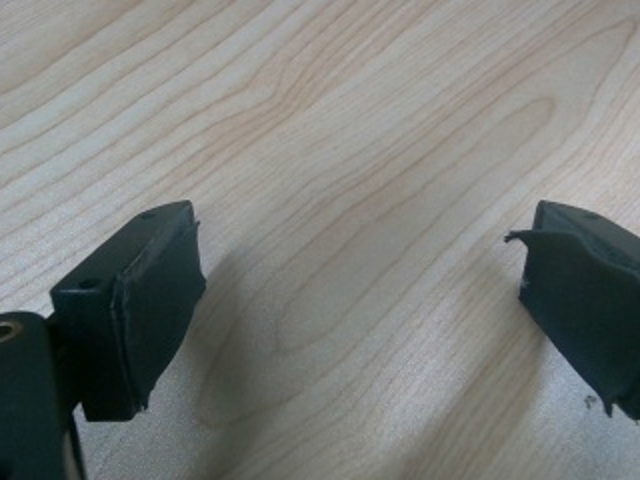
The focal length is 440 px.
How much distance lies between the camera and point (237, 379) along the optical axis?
0.094 metres

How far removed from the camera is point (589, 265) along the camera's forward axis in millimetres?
70

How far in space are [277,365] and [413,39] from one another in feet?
0.348

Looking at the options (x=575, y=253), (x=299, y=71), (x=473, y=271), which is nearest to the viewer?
(x=575, y=253)

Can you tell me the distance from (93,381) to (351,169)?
0.077 metres

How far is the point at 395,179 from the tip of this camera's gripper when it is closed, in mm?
20

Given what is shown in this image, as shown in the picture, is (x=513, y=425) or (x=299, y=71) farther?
(x=299, y=71)

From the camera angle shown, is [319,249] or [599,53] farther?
[599,53]

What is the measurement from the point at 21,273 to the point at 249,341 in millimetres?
58

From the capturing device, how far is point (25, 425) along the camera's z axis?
0.049m

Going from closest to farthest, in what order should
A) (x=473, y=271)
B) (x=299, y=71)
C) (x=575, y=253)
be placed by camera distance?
(x=575, y=253)
(x=473, y=271)
(x=299, y=71)

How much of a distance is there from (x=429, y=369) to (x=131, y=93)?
0.111m

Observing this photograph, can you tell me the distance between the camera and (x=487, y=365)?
9.4 centimetres

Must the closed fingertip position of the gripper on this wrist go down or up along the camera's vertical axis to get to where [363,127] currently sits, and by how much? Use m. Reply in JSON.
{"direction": "up", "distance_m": 0.034}

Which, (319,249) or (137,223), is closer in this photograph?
(137,223)

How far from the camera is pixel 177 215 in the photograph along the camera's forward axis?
0.083m

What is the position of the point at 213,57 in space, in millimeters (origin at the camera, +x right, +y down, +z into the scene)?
(-33, -56, 133)

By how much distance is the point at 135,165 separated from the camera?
0.117 meters

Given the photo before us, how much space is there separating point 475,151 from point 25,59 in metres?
0.136

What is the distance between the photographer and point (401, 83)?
5.02 inches

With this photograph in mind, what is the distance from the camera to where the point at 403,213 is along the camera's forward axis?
11.0cm

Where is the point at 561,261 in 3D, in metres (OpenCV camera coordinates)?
(0.043, 0.004, 0.076)

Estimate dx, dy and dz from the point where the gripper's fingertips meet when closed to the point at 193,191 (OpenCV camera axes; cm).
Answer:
(-4.6, -1.5, 0.2)

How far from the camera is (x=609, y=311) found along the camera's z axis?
2.64 inches

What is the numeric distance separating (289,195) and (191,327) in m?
0.040

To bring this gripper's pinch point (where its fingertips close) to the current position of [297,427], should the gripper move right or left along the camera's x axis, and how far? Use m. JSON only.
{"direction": "left", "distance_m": 0.018}

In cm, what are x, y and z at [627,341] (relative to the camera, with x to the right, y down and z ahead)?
(4.7, 1.5, 6.4)
